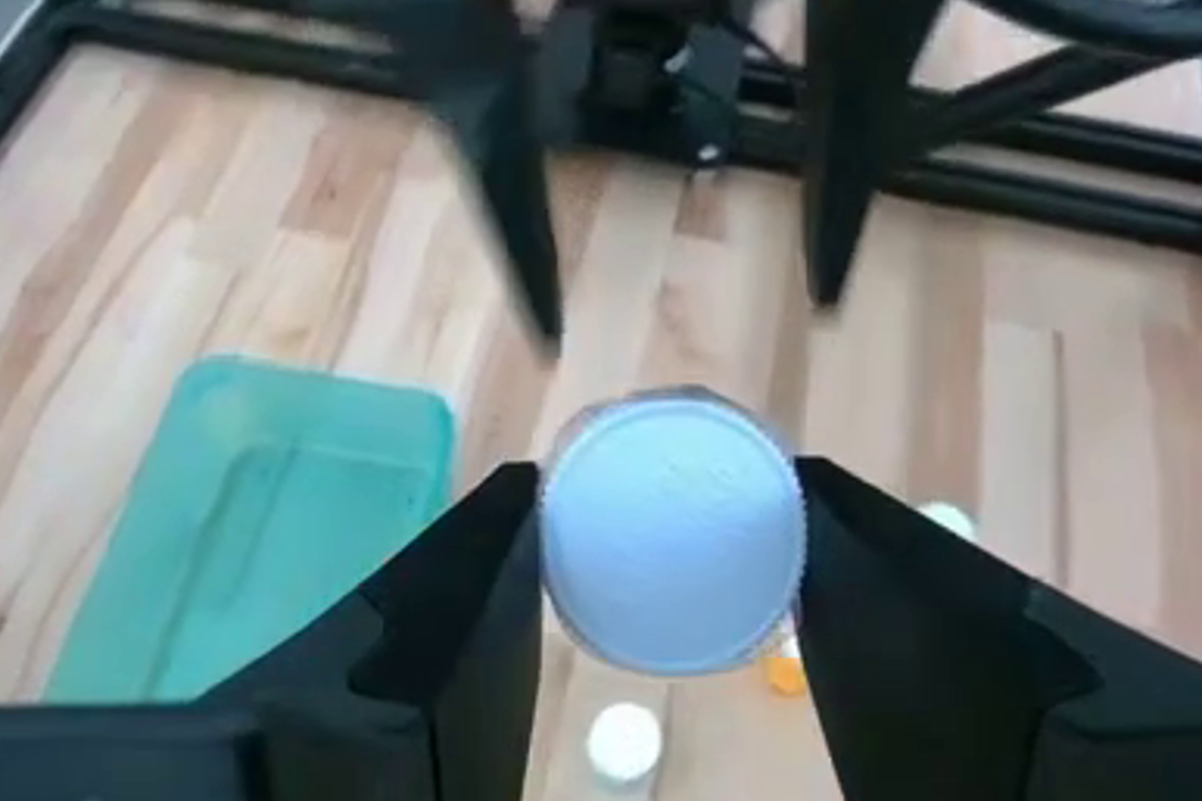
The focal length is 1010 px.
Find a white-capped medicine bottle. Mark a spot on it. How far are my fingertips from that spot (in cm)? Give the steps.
Where the fingertips would meet: pixel (660, 507), depth ≈ 11.0 cm
White-capped medicine bottle: pixel (674, 534), depth ≈ 9.7 cm
Ahead = object depth - fingertip depth = 9.7 - 11.0 = -1.3 cm
Right of the fingertips ≈ 0.0 cm
Down from the fingertips ≈ 0.0 cm
Straight-line distance = √(ahead² + right² + down²) = √((-1.3)² + 0.0² + 0.0²) = 1.3 cm
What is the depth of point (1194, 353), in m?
0.55
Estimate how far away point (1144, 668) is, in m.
0.06
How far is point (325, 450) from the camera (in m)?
0.51
